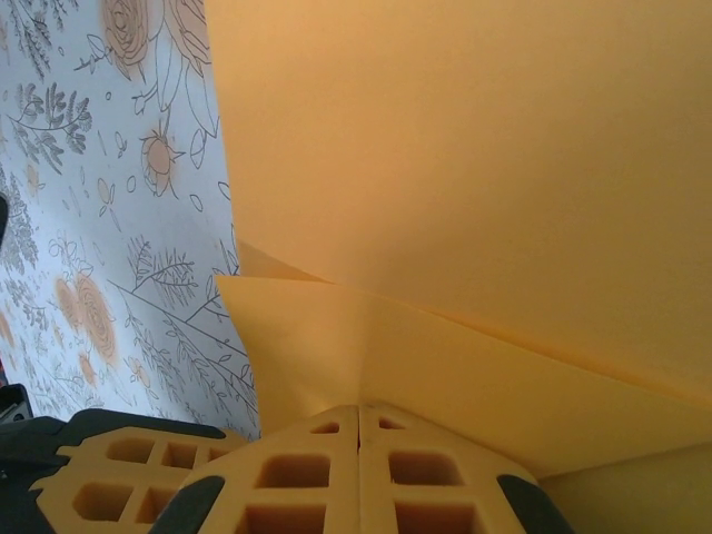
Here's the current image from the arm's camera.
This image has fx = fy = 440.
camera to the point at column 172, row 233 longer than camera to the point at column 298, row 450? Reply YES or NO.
YES.
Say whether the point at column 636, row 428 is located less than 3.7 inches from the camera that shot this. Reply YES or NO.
YES.
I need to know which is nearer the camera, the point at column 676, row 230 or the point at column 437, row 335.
The point at column 676, row 230.
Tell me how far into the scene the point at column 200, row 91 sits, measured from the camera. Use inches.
4 inches.
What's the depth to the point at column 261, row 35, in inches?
3 inches.
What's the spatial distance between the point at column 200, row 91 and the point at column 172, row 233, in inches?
2 inches.
